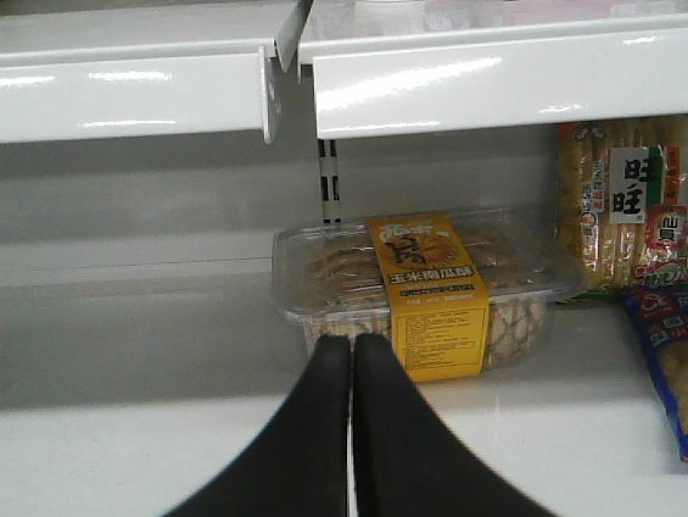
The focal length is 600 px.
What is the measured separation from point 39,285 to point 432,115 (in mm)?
598

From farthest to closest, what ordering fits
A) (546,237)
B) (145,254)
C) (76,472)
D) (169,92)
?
1. (145,254)
2. (546,237)
3. (76,472)
4. (169,92)

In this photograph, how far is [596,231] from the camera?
0.551 m

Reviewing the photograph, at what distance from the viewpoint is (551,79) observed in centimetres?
20.3

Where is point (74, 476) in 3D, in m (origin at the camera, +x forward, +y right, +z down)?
(0.437, -0.188, 0.152)

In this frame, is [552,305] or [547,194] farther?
[547,194]

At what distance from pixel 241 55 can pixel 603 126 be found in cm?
41.8

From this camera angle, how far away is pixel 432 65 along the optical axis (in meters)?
0.202

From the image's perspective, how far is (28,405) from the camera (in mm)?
506

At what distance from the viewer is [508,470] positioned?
41.2 centimetres

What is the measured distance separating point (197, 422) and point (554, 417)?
0.268m

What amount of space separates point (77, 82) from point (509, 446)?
35.6cm

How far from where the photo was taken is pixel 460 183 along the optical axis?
2.026ft

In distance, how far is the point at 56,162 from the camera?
0.612 metres

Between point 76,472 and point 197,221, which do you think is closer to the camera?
point 76,472

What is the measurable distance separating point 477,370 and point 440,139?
0.779 ft

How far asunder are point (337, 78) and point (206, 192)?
448 millimetres

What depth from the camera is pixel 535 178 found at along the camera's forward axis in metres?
0.614

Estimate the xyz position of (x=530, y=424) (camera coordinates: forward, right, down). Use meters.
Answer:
(0.445, 0.135, 0.120)

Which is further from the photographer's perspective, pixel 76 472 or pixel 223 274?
pixel 223 274

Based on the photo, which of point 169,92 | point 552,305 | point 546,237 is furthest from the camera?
point 546,237

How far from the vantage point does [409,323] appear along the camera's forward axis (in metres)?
0.440

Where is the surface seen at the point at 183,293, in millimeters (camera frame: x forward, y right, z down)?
(643, -169, 36)
